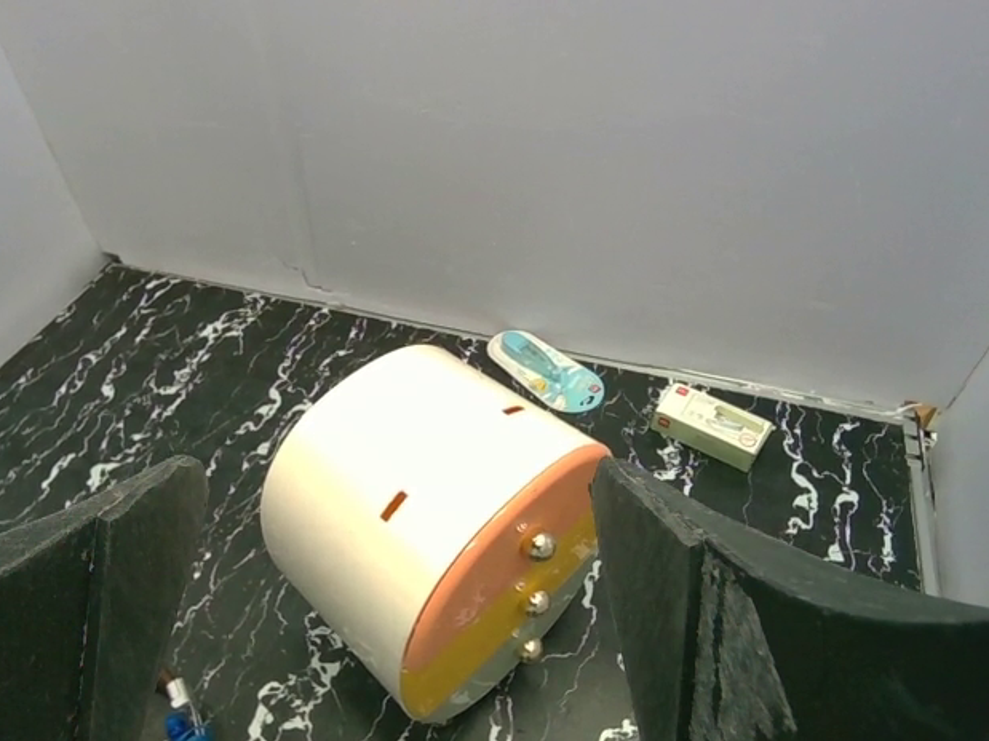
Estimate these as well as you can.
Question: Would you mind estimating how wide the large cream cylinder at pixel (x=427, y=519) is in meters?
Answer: 0.217 meters

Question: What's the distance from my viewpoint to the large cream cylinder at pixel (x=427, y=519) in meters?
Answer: 0.429 meters

